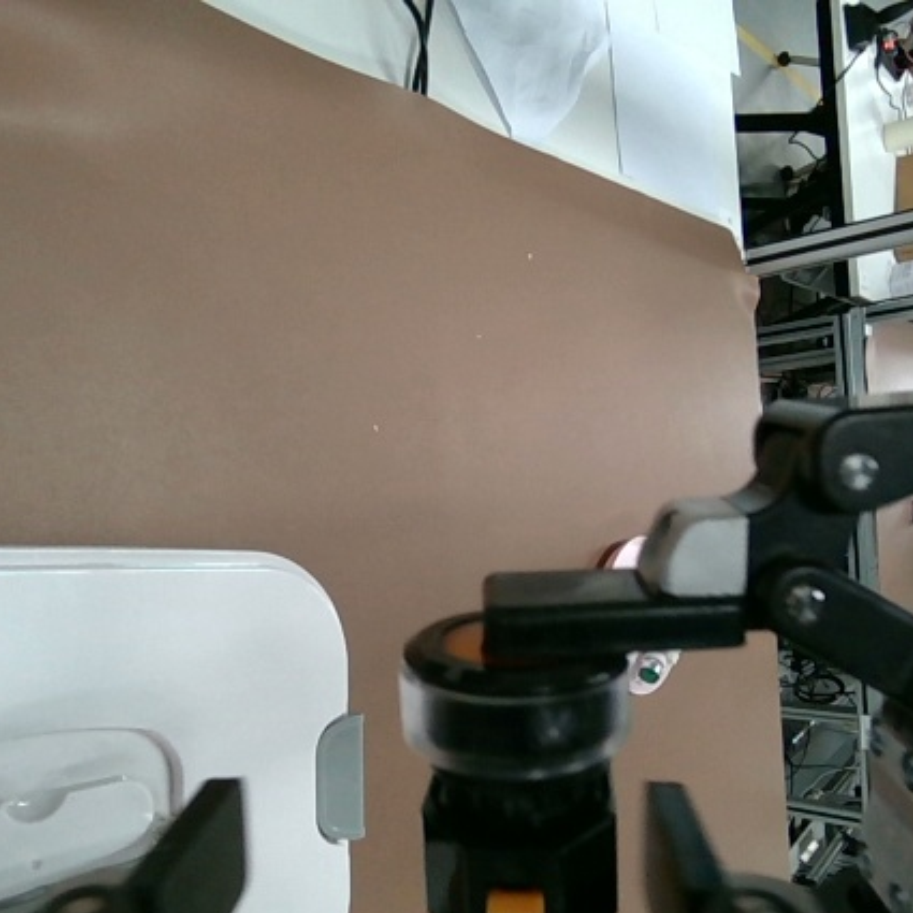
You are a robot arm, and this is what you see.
<question>Sideways adjustment for the orange switch?</question>
<answer>Close to 15 mm to the right.</answer>
